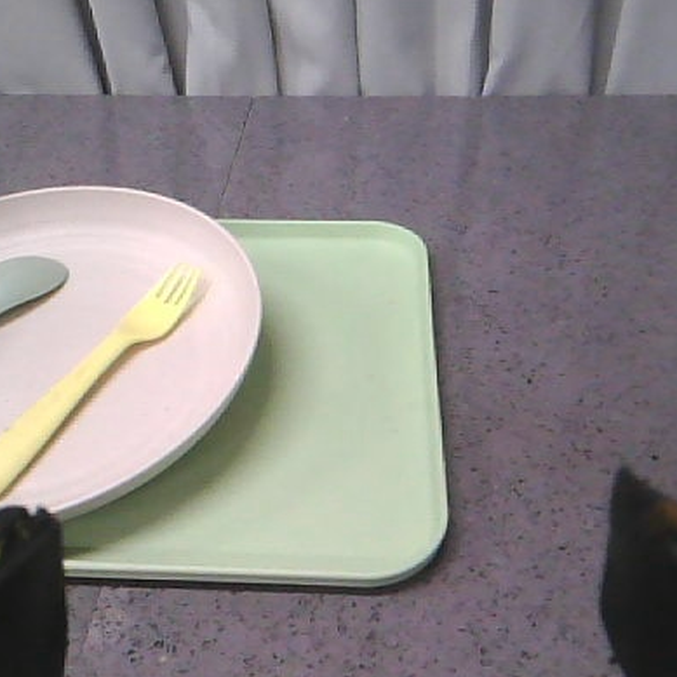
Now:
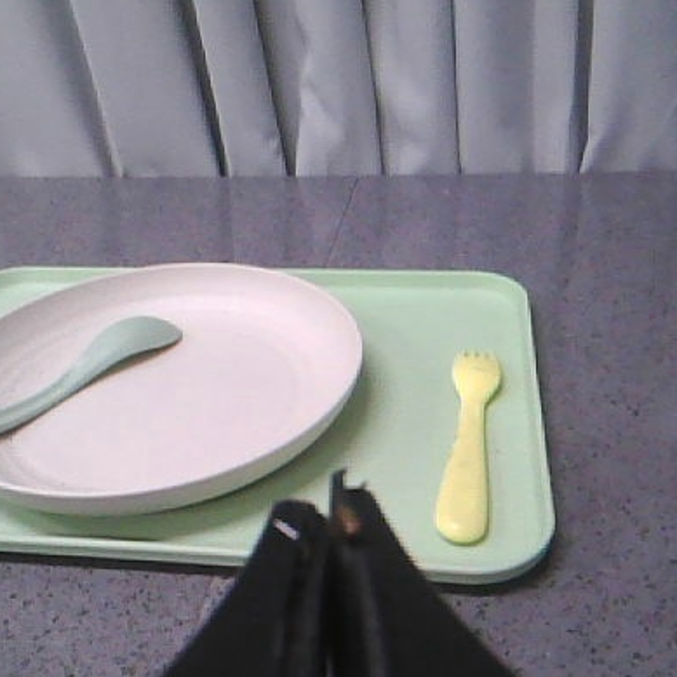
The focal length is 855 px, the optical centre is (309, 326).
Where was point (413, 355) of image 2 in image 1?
[310, 318]
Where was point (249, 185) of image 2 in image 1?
[135, 106]
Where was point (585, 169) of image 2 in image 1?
[487, 92]
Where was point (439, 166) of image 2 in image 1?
[338, 87]
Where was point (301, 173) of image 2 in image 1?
[192, 92]
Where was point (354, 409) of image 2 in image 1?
[248, 384]
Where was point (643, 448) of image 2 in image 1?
[535, 420]
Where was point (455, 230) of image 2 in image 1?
[354, 165]
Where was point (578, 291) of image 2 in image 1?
[477, 239]
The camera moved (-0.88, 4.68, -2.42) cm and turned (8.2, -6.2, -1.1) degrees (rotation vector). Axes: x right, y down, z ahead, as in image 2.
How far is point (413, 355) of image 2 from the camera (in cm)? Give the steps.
Same point in image 1: (310, 318)
Lens distortion: small
Corrected for the turn = (310, 318) rotated by (-8.2, 6.2, 1.1) degrees = (402, 442)
Shift in y = 442 - 355 = 87 px
Pixels from centre = 442 - 326 = 116 px
Depth = (focal length * move down - pixels from centre * move ahead) / shift = (855 * 4.68 - 116 * (-2.42)) / 87 = (4001.4 - (-280.72)) / 87 = 4282.12 / 87 = 49.2 cm
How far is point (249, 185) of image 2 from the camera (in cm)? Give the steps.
Same point in image 1: (135, 106)
Lens distortion: small
Corrected for the turn = (135, 106) rotated by (-8.2, 6.2, 1.1) degrees = (236, 233)
Shift in y = 233 - 185 = 48 px
Pixels from centre = 233 - 326 = -93 px
Depth = (focal length * move down - pixels from centre * move ahead) / shift = (855 * 4.68 - (-93) * (-2.42)) / 48 = (4001.4 - 225.06) / 48 = 3776.34 / 48 = 78.7 cm
